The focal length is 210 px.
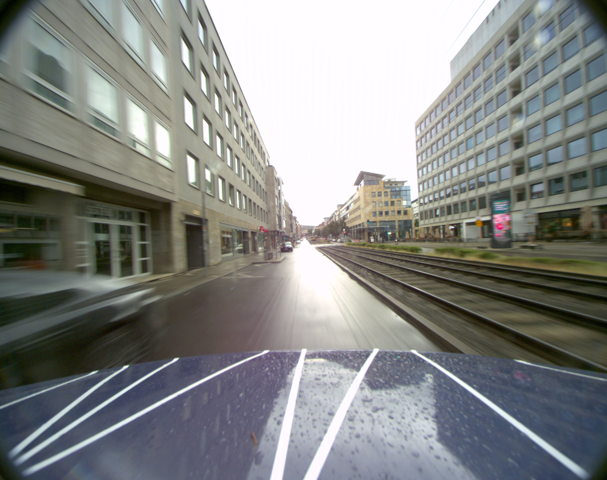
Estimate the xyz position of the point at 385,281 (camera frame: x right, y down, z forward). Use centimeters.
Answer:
(292, 142, 769)

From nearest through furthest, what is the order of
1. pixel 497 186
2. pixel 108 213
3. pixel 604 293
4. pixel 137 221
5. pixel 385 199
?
pixel 604 293, pixel 108 213, pixel 137 221, pixel 497 186, pixel 385 199

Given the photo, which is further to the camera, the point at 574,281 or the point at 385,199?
the point at 385,199

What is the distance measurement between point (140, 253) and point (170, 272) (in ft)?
4.90

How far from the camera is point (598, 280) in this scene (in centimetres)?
621

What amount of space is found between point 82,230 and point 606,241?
3568 centimetres

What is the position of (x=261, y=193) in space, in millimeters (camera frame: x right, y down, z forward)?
(-6384, -7130, 31394)

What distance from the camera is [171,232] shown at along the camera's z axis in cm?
985

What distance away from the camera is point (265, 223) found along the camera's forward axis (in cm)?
3297

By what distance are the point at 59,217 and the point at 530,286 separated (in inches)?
540

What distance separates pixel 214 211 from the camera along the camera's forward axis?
14.8 m

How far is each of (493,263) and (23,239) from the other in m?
16.4

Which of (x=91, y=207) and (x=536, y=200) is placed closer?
(x=91, y=207)

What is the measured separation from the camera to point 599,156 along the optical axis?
19455 mm

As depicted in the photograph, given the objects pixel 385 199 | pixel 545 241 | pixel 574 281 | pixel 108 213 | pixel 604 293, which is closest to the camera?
pixel 604 293

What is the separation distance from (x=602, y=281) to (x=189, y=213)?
1585 cm

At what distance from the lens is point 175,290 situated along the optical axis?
728cm

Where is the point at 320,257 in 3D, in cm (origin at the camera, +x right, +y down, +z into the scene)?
(149, 141, 1968)

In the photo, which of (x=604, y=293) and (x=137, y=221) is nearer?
(x=604, y=293)

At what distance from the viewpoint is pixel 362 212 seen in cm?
7595

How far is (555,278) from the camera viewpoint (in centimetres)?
696

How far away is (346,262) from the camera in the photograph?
14.7 meters

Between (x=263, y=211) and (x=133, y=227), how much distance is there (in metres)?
23.5
